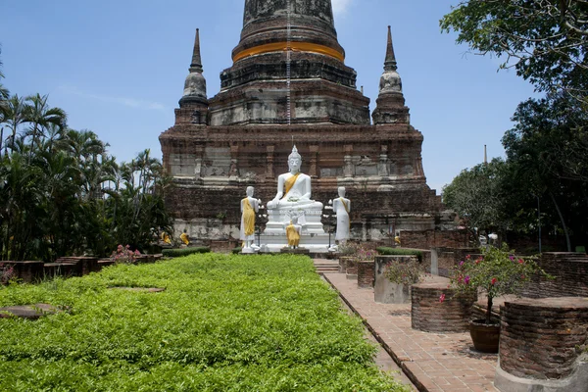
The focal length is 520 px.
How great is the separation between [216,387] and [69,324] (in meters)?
2.85

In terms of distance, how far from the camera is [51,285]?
993 centimetres

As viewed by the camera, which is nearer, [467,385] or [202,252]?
[467,385]

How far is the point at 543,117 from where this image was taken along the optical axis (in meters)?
23.3

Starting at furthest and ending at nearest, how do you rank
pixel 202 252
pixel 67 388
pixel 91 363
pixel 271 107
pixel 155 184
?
pixel 271 107 > pixel 155 184 > pixel 202 252 > pixel 91 363 > pixel 67 388

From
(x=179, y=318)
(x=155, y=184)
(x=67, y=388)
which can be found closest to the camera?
(x=67, y=388)

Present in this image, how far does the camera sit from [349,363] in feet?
17.1

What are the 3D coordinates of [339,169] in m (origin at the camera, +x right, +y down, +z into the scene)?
(2.85, -1.68, 32.72)

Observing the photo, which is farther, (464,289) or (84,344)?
(464,289)

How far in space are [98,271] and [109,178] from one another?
9.47 m

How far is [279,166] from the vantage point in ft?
107

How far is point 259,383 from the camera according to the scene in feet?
15.1

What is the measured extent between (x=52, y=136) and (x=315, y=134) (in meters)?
16.0

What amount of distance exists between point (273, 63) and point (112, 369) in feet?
104

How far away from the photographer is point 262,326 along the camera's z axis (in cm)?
630

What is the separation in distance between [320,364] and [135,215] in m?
20.6

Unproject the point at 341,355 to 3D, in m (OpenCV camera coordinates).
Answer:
(0.49, 1.64, 5.38)

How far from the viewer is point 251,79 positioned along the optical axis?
35.5 m

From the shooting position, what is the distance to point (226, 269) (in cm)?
1416

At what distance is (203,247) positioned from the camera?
24.3 metres

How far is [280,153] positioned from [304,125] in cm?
225

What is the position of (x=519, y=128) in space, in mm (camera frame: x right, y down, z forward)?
(10585, -3146, 24547)
